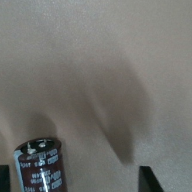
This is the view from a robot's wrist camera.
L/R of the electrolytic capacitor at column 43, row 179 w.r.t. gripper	left
